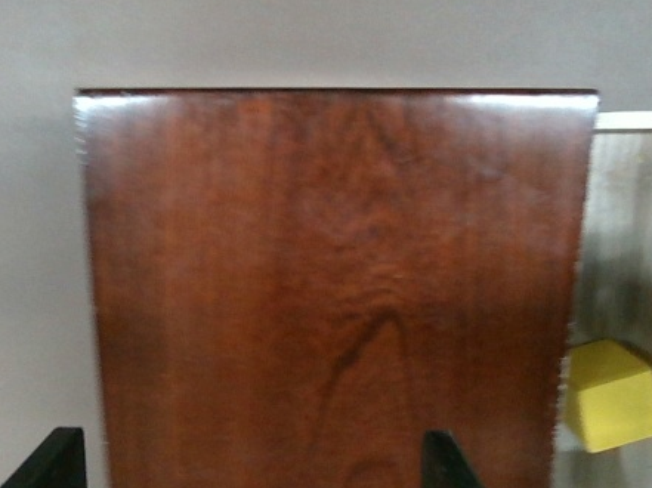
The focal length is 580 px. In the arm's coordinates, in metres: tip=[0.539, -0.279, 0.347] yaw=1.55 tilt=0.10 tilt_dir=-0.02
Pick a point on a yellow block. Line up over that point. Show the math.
Yellow block: at (614, 402)
Going straight down, the gripper lands at: (269, 309)
Error right in the image ≈ 0.215 m
Error up in the image ≈ -0.080 m
Image right, in the arm's axes = (cos(yaw), sin(yaw)) = (cos(1.55), sin(1.55)) = (0.021, 1.000)
Image up, in the arm's axes = (-sin(yaw), cos(yaw)) = (-1.000, 0.021)
Move = error right × image right + error up × image up = 0.215 × (0.021, 1.000) + (-0.080) × (-1.000, 0.021) = (0.085, 0.213) m
Goal = tip + move = (0.539, -0.279) + (0.085, 0.213) = (0.624, -0.066) m
Distance to move = √(0.085² + 0.213²) = 0.229 m
Lined up before moving (within 0.02 m)? 0.229 ≥ 0.02, so no
